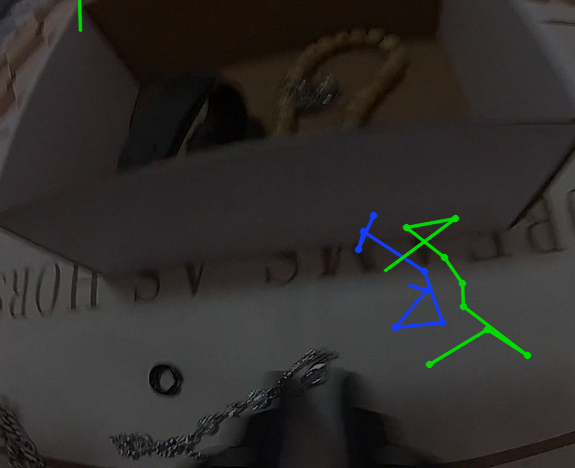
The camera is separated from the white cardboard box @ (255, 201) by 4 inches.
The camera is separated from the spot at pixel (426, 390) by 5 inches.
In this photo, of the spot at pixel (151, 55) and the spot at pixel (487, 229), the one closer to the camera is the spot at pixel (487, 229).
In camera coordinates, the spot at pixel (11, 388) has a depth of 6 inches.
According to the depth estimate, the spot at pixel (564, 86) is 3 inches from the camera.
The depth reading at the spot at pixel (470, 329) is 5 inches.
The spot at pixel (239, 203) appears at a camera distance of 4 inches.
